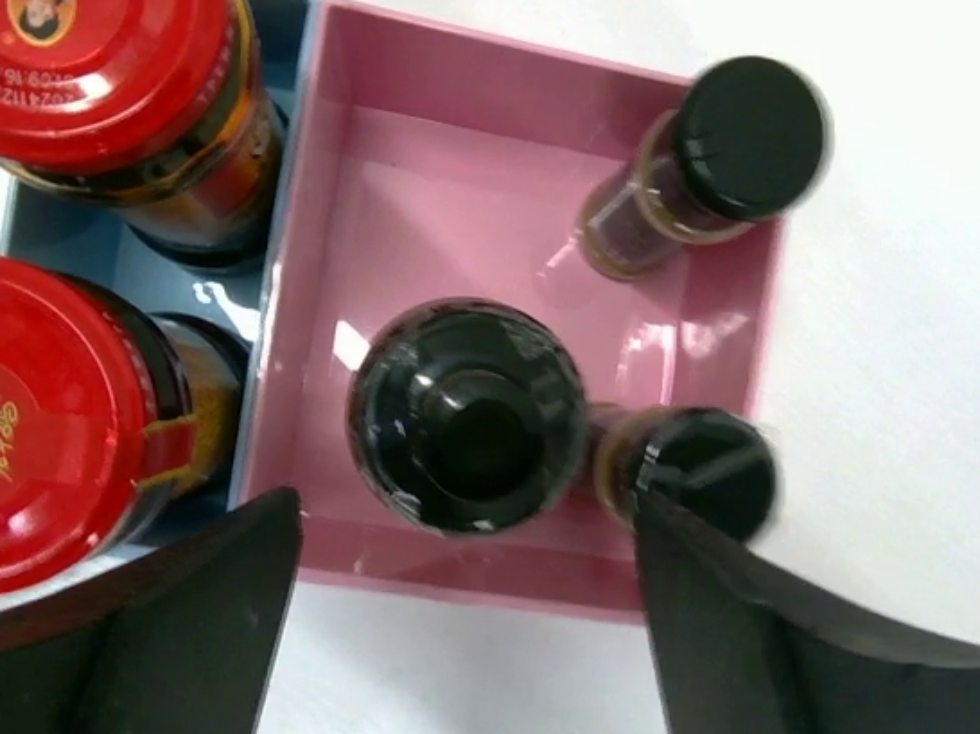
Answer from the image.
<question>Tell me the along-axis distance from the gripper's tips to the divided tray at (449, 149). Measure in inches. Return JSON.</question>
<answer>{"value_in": 6.7}</answer>
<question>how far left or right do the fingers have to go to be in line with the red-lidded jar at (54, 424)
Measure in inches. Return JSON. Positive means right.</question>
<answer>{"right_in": -3.0}</answer>
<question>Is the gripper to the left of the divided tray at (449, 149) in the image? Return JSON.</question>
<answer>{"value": false}</answer>
